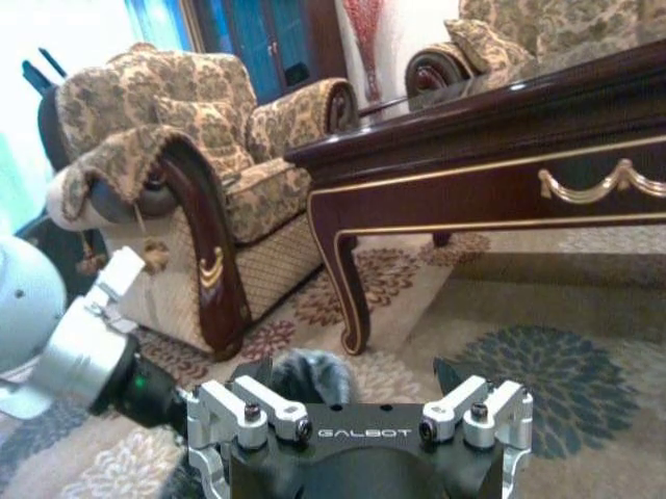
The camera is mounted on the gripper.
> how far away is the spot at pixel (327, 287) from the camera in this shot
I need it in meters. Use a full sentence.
In this image, the depth of the spot at pixel (327, 287) is roughly 1.506 m.
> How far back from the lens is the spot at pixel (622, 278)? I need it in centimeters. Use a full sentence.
In this image, the depth of the spot at pixel (622, 278) is roughly 97.8 cm.
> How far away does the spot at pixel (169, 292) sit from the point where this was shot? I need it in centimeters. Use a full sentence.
The distance between the lens and the spot at pixel (169, 292) is 129.9 cm.
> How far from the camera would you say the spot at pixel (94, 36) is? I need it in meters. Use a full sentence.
Relative to the camera, the spot at pixel (94, 36) sits at a depth of 3.025 m.
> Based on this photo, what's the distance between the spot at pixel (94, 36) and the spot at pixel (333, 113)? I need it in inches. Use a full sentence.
A straight line from the spot at pixel (94, 36) to the spot at pixel (333, 113) would be 107.7 in long.
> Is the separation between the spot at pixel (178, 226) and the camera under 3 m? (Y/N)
Y
